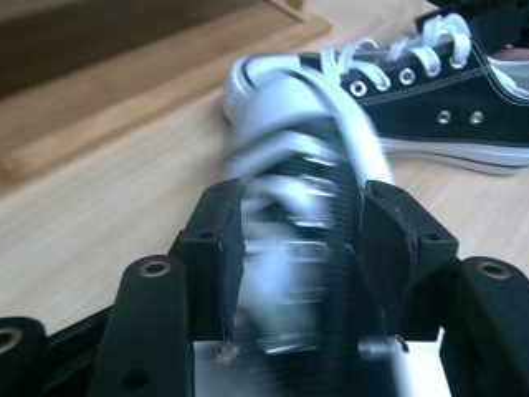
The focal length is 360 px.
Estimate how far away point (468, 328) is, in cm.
6.6
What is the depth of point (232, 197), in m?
0.095
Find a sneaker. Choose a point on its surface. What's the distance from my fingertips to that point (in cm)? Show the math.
Where the fingertips would meet: at (300, 222), depth ~ 11.4 cm
Sneaker: at (467, 111), depth ~ 23.8 cm
Forward = object depth - fingertip depth = 23.8 - 11.4 = 12.4 cm
Right of the fingertips ~ 12.2 cm
Down from the fingertips ~ -6.6 cm
Distance = sqrt(forward**2 + right**2 + down**2) = sqrt(12.4**2 + 12.2**2 + (-6.6)**2) = 18.6 cm
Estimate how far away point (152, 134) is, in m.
0.255
